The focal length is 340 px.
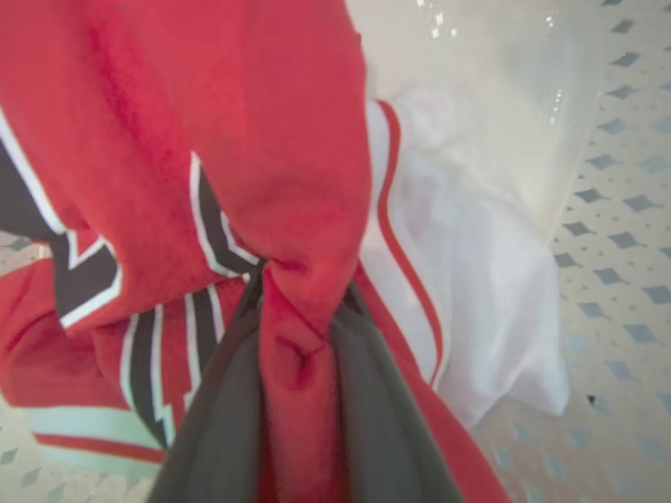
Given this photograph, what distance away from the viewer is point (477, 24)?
130 mm

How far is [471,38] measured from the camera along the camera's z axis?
0.433ft

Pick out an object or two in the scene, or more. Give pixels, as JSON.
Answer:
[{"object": "jersey", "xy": [157, 139]}]

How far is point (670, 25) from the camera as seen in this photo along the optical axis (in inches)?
3.68

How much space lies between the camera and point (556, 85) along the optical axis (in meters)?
0.13

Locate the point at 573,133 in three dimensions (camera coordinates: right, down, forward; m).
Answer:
(0.084, -0.042, 0.123)

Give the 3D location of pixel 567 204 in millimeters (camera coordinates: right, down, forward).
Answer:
(81, -17, 123)

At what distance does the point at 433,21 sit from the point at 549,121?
59 mm

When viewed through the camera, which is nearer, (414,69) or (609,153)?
(609,153)

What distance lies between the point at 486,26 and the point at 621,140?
0.07 meters

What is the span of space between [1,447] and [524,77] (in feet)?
0.80

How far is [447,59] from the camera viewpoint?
0.13 metres

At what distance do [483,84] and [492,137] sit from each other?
0.02 meters

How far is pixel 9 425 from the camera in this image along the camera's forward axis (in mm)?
121

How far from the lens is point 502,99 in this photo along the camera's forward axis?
13.6 cm

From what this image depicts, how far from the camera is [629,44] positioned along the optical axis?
0.344 ft
